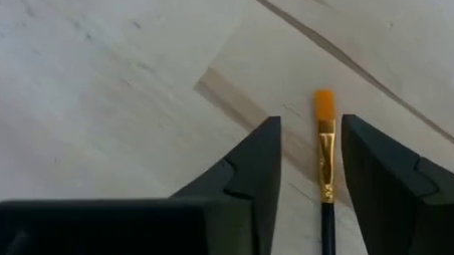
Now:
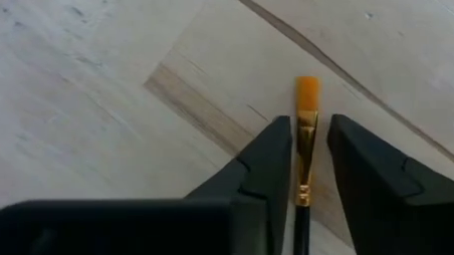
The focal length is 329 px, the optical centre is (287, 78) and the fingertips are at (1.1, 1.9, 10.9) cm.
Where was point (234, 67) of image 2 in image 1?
[271, 72]
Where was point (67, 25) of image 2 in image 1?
[128, 36]
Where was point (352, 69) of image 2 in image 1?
[374, 72]
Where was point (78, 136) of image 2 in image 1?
[140, 130]
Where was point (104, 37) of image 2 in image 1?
[159, 46]
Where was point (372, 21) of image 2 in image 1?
[392, 29]
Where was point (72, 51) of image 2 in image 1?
[133, 59]
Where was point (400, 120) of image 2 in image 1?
[418, 116]
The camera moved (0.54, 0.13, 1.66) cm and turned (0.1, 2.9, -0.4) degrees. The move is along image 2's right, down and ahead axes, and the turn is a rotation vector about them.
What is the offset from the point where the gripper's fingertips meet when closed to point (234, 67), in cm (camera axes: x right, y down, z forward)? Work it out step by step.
Same point in image 1: (271, 72)
Lens distortion: small
With the camera's turn undone = (271, 72) rotated by (-0.1, -2.9, 0.4) degrees = (254, 72)
Disparity in x = 254 - 234 = 20 px
Pixels from centre = 254 - 287 = -33 px
Depth = (focal length * move right - pixels from centre * move ahead) / disparity = (329 * 0.54 - (-33) * 1.66) / 20 = (177.66 - (-54.78)) / 20 = 232.44 / 20 = 11.6 cm
Right of the camera = (x - centre x) * depth / focal length = (234 - 287) * 11.6 / 329 = -1.9 cm
Down from the camera = (y - centre y) * depth / focal length = (67 - 78) * 11.6 / 329 = -0.4 cm
From the fingertips = (right, down, depth) - fingertips = (-1.9, -0.4, 11.6) - (1.1, 1.9, 10.9) = (-3.0, -2.3, 0.7) cm
Between the fingers? no
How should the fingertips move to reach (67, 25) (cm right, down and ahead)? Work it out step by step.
Same point in image 1: (128, 36)
Lens distortion: small
With the camera's turn undone = (128, 36) rotated by (-0.1, -2.9, 0.4) degrees = (107, 34)
Disparity in x = 107 - 67 = 40 px
Pixels from centre = 107 - 287 = -180 px
Depth = (focal length * move right - pixels from centre * move ahead) / disparity = (329 * 0.54 - (-180) * 1.66) / 40 = (177.66 - (-298.8)) / 40 = 476.46 / 40 = 11.9 cm
Right of the camera = (x - centre x) * depth / focal length = (67 - 287) * 11.9 / 329 = -8.0 cm
Down from the camera = (y - centre y) * depth / focal length = (25 - 78) * 11.9 / 329 = -1.9 cm
From the fingertips = (right, down, depth) - fingertips = (-8.0, -1.9, 11.9) - (1.1, 1.9, 10.9) = (-9.1, -3.8, 1.0) cm
Between the fingers? no
